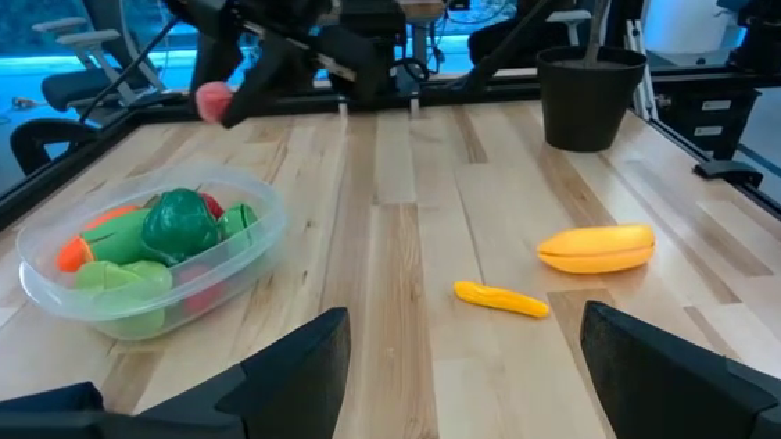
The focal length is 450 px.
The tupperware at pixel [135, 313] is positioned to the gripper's left.
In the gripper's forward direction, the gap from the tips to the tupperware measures 15 centimeters.
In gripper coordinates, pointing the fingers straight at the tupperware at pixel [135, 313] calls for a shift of 19 centimeters to the left and 8 centimeters down.
